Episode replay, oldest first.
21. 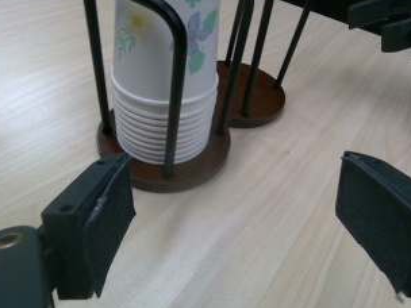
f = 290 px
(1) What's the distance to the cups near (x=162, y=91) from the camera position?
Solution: ~17.2 cm.
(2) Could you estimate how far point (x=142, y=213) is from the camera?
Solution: ~19.7 cm.
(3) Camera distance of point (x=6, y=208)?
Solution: ~18.7 cm.
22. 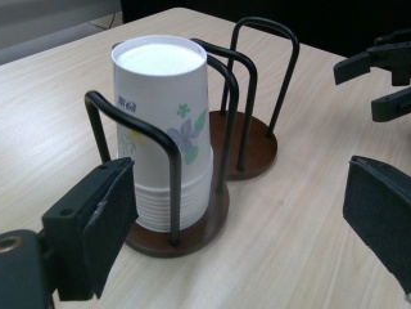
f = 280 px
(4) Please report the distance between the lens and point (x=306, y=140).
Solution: ~33.8 cm.
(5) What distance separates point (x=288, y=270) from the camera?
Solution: ~22.0 cm.
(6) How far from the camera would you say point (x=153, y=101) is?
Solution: ~15.0 cm.
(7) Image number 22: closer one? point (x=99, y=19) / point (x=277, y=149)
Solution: Point (x=277, y=149).
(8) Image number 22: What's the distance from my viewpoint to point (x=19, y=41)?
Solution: ~131.6 cm.
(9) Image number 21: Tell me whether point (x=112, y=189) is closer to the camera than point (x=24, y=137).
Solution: Yes.
